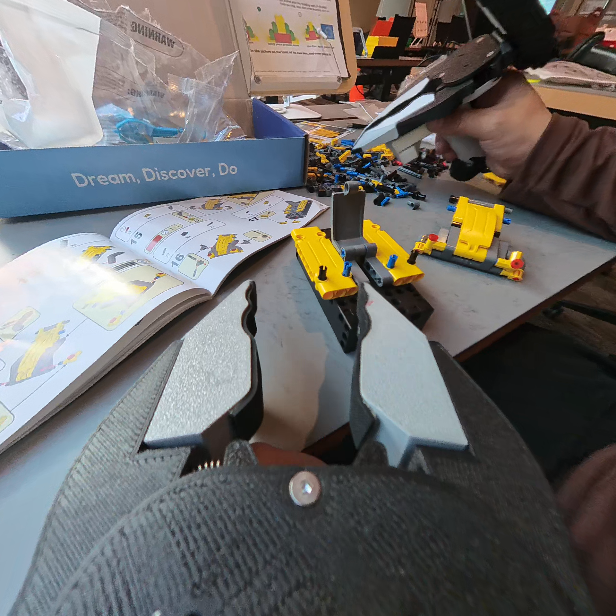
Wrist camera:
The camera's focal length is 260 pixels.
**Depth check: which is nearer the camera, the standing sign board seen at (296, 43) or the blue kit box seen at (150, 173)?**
The blue kit box

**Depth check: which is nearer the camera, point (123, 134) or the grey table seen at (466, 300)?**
The grey table seen at (466, 300)

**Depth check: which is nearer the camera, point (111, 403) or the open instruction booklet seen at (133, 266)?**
Point (111, 403)

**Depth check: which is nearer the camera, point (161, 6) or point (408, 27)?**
Point (161, 6)

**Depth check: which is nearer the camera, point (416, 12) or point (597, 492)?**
Point (597, 492)

